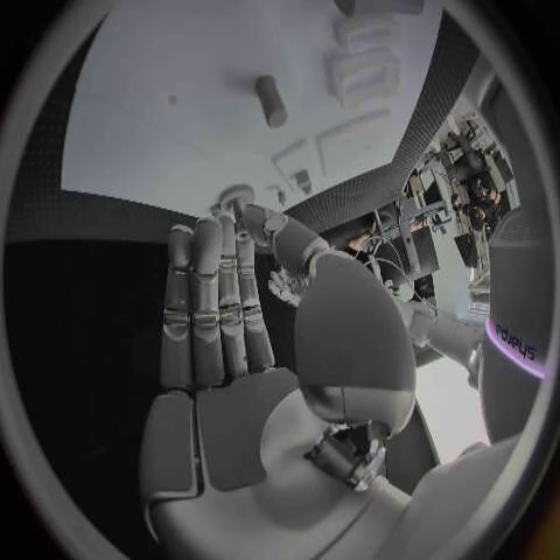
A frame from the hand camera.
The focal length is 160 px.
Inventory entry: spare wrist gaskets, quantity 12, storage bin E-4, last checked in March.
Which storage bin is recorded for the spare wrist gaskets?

The spare wrist gaskets are recorded in storage bin E-4.

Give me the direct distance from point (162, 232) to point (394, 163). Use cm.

approx 52.7 centimetres

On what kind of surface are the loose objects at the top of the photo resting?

A smooth, whitish surface

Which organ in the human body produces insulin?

The pancreas

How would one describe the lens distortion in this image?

Strong, circular fisheye distortion

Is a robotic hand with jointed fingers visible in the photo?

Yes, a robotic hand with jointed fingers is visible.

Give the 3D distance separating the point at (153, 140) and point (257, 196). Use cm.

I'd say 19.7 centimetres.

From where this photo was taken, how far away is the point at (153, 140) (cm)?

Depth: 9.7 centimetres.

